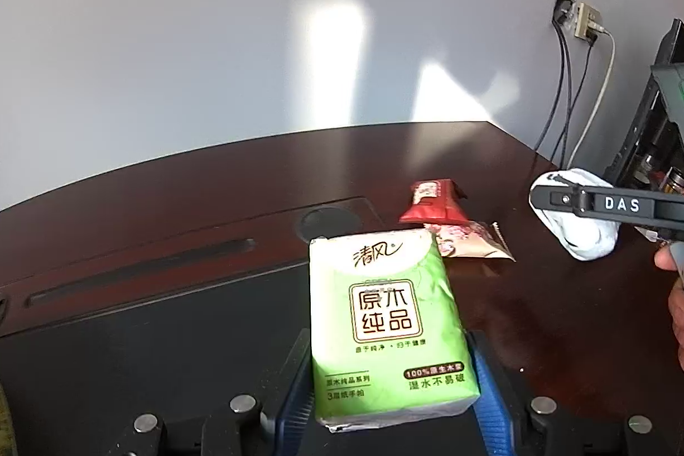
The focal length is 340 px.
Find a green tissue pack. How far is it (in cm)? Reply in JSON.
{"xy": [391, 359], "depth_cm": 9.9}
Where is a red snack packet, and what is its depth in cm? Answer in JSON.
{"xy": [435, 205], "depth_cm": 30.0}
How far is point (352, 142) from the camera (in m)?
0.453
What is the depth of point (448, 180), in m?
0.325
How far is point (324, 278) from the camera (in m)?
0.118
